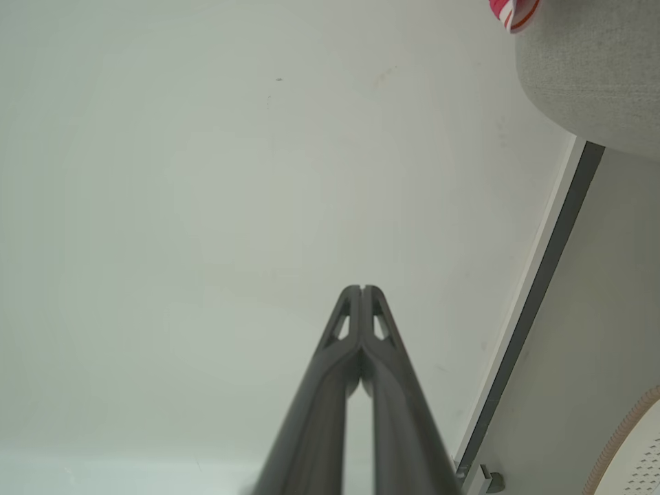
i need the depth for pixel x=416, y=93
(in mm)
553 millimetres
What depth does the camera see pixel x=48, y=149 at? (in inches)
24.0 inches
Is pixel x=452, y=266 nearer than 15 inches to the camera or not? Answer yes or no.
no
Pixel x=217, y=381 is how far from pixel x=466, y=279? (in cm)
64.7 centimetres
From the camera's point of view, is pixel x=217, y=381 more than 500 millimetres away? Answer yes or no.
yes
